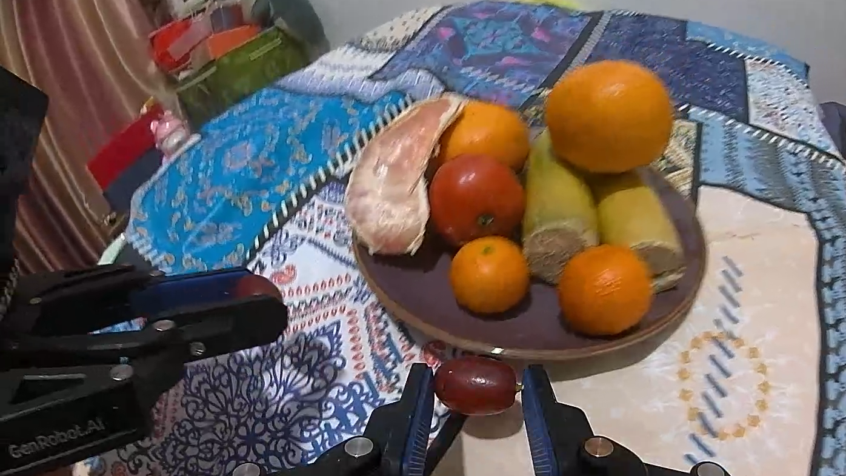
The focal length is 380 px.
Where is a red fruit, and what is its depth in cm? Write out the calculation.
Pixel: (476, 194)
Opposite edges: (430, 206), (522, 188)
Apparent span = sqrt((522 - 430)^2 + (206 - 188)^2) = 94 px
True span: about 4.5 cm
Distance from the camera = focal length * true span / apparent span = 380 * 4.5 / 94 = 18.2 cm
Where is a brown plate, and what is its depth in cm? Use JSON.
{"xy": [412, 287], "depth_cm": 17.2}
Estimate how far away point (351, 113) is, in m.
0.324
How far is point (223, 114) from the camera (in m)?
0.333
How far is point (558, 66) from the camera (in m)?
0.361
